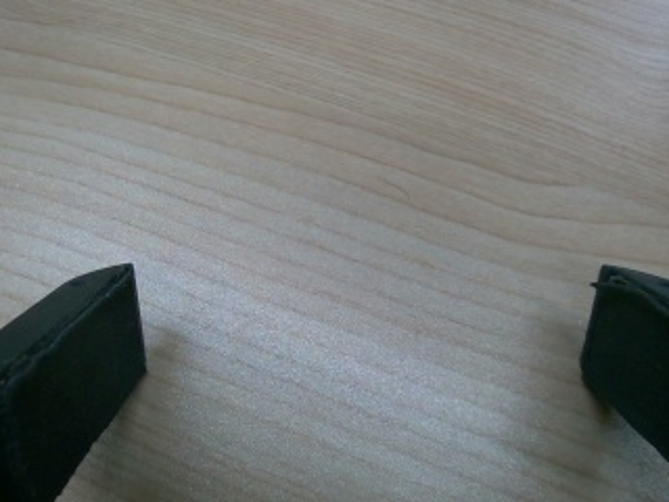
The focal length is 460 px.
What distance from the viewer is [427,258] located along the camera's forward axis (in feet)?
0.356

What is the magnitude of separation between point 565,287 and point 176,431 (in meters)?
0.091

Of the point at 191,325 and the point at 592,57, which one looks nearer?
the point at 191,325

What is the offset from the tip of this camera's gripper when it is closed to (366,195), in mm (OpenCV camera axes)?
(3, -23, 3)

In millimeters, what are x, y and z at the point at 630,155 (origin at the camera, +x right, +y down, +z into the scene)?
(79, -26, 124)

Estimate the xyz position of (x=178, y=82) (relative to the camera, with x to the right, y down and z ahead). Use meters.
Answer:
(-0.046, -0.050, 0.132)

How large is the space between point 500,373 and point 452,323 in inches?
0.56

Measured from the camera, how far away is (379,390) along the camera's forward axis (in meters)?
0.095

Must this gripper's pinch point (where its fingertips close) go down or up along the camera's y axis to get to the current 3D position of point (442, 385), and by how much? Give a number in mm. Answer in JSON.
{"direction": "down", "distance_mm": 20}

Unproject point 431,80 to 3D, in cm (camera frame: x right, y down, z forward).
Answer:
(2.8, -5.0, 13.4)

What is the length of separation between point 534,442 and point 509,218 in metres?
0.052

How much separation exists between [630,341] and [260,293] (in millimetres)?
71

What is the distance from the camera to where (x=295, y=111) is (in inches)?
5.03

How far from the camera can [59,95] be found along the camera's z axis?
129 millimetres

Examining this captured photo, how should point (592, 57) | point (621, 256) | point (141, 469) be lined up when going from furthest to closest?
point (592, 57)
point (621, 256)
point (141, 469)

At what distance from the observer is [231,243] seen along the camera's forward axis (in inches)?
4.28

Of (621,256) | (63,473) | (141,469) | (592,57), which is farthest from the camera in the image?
(592,57)

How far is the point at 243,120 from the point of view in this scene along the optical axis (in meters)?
0.126

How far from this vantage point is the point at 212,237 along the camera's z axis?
0.359ft

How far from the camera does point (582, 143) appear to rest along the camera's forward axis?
4.93 inches

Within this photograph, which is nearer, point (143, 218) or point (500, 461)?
point (500, 461)

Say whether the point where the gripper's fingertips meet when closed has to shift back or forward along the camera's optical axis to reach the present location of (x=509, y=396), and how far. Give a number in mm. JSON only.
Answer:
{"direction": "back", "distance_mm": 18}

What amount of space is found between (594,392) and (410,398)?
3.9 cm

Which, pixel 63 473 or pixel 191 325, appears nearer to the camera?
pixel 63 473

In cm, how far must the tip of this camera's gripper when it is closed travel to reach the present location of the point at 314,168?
3.3

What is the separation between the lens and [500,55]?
0.140 m

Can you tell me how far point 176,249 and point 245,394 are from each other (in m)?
0.038
